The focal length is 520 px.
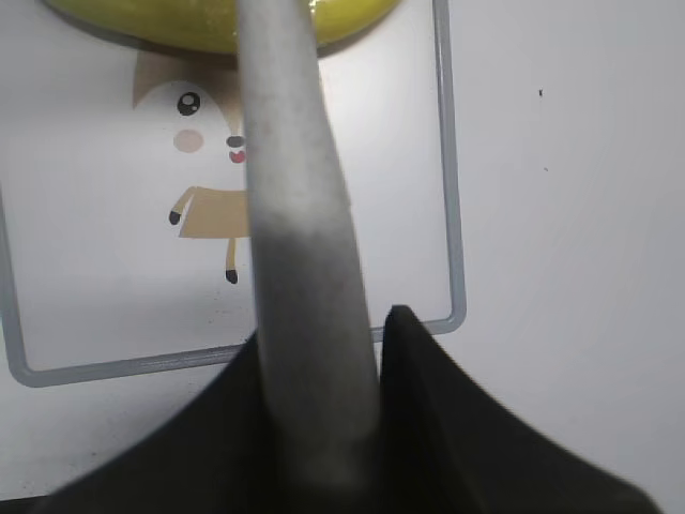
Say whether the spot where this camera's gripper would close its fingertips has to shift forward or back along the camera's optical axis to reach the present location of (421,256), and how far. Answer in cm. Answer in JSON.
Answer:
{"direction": "forward", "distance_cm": 15.3}

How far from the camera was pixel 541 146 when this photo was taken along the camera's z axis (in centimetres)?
27.8

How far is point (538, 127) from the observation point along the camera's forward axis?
27.7 cm

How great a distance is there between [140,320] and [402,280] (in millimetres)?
133

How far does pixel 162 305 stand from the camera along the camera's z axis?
0.260 m

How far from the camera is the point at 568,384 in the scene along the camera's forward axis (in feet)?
0.962

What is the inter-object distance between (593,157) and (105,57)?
25.0cm

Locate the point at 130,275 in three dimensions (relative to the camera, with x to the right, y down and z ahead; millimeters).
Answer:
(-104, 19, 257)

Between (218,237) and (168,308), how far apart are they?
0.043 metres

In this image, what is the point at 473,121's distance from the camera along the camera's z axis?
27.3 centimetres

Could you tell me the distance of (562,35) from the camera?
0.274 metres

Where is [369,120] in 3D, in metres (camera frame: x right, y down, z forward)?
(0.013, -0.059, 0.264)

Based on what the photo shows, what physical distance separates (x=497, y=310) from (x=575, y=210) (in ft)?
0.223

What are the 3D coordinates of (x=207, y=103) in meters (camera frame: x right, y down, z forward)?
(-0.066, -0.065, 0.254)

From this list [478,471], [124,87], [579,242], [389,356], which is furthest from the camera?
[579,242]

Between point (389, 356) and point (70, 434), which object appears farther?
point (70, 434)

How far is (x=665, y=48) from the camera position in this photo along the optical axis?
28.1cm

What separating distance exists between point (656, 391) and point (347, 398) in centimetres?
28.8

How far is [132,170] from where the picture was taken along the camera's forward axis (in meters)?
0.253

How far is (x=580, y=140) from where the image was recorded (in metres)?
0.280

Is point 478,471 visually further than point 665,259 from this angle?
No

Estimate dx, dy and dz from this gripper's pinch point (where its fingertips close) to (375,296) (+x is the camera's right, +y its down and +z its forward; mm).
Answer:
(17, 5, 151)

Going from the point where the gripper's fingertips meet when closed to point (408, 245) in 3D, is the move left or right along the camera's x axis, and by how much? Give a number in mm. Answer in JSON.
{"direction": "right", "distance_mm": 34}

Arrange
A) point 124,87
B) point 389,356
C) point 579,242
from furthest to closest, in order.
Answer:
point 579,242 → point 124,87 → point 389,356

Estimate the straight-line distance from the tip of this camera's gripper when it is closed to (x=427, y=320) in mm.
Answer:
166

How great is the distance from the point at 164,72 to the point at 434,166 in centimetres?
14.0

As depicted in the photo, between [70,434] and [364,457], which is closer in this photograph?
[364,457]
